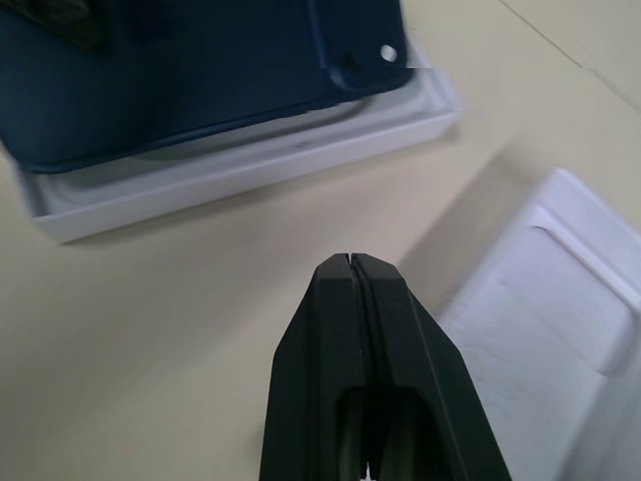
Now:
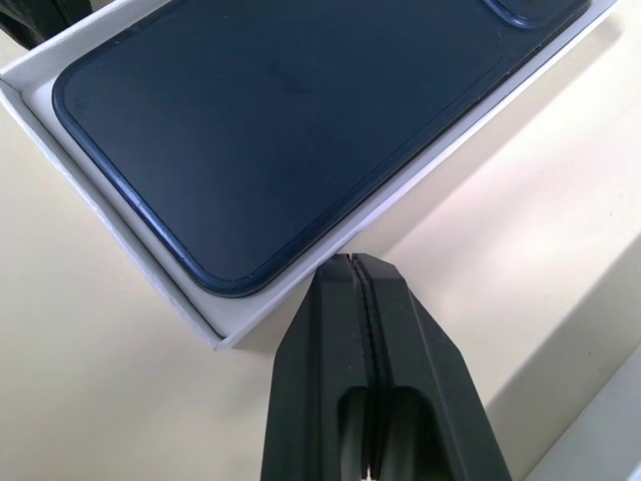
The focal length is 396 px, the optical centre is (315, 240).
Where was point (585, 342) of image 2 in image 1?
hidden
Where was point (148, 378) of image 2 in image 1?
out of view
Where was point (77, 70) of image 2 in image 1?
out of view
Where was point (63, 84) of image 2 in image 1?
out of view
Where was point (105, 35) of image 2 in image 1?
out of view
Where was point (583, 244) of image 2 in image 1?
hidden
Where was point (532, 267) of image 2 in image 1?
hidden
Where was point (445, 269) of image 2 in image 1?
[241, 290]
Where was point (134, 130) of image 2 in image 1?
out of view
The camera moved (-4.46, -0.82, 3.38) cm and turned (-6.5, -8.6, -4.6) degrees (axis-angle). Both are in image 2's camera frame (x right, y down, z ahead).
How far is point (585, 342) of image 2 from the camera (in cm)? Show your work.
In image 1: hidden, so can't triangulate
Estimated depth ≈ 11.8 cm
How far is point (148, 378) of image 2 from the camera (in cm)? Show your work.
In image 1: out of view, so can't triangulate
Estimated depth ≈ 10.2 cm
